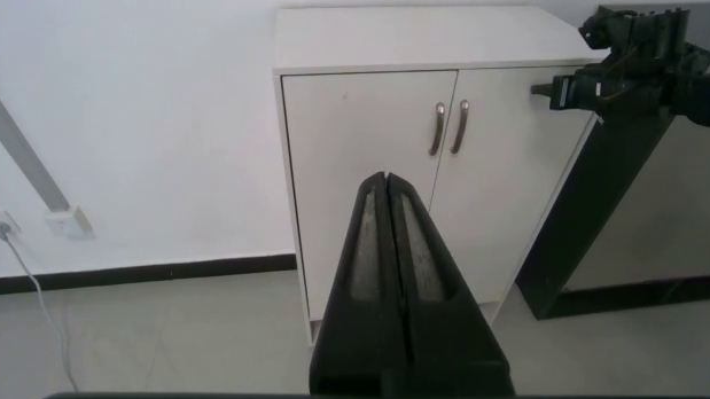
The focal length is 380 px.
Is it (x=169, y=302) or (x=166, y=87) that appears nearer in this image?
(x=166, y=87)

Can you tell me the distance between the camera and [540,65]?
1.717 ft

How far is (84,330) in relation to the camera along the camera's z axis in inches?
39.42

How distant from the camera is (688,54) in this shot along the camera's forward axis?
39.7cm

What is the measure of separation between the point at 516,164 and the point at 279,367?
744 mm

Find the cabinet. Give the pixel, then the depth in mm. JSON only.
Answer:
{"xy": [357, 162], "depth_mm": 575}

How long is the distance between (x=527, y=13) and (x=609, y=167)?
0.351m

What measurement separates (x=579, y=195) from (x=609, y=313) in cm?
47.6

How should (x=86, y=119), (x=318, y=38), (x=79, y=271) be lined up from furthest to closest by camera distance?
(x=79, y=271)
(x=86, y=119)
(x=318, y=38)

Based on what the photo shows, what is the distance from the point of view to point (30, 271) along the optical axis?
1029 mm

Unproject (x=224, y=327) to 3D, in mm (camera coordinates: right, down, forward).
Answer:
(-355, 348, 1018)

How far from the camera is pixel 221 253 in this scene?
3.555 ft

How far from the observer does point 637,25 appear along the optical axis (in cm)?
40.6

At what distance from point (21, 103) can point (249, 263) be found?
63.1 cm

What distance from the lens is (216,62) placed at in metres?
0.725

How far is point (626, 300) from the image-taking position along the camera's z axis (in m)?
1.077

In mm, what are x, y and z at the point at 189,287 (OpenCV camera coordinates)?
(-482, 256, 1094)

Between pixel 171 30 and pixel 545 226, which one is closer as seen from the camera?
pixel 171 30
